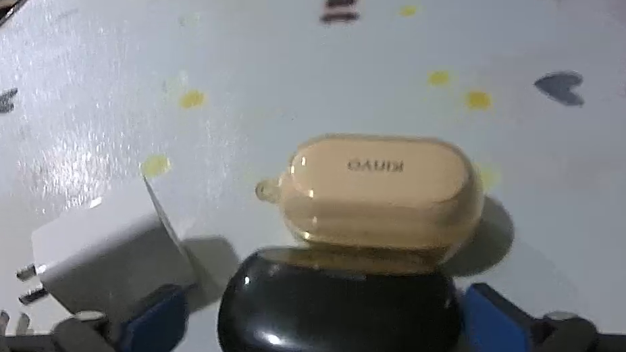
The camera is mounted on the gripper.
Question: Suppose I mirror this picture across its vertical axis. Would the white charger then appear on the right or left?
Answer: right

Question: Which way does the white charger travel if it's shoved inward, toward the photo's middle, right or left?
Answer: right

